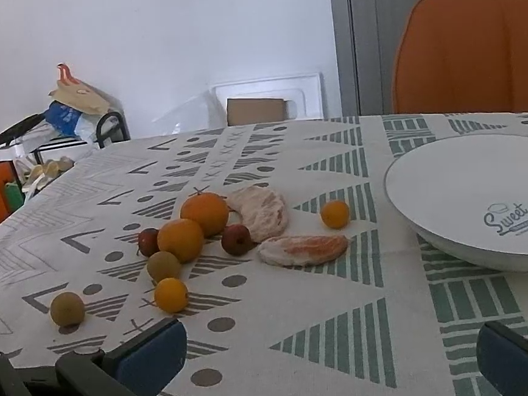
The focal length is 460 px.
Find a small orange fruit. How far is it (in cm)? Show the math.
Location: (182, 236)
Endpoints: (172, 253), (191, 220)
Size in the image = √((191 - 172)² + (253 - 220)²) = 38 px
Real size ≈ 3.1 cm
Distance = focal length × real size / size in the image = 460 × 3.1 / 38 = 37.5 cm
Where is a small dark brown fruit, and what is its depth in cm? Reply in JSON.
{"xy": [236, 239], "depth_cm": 36.0}
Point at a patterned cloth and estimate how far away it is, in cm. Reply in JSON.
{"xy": [354, 351], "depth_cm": 26.3}
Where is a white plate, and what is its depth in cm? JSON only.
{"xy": [506, 203], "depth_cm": 38.2}
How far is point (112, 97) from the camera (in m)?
1.912
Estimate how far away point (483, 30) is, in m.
0.807
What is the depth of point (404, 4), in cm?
162.5
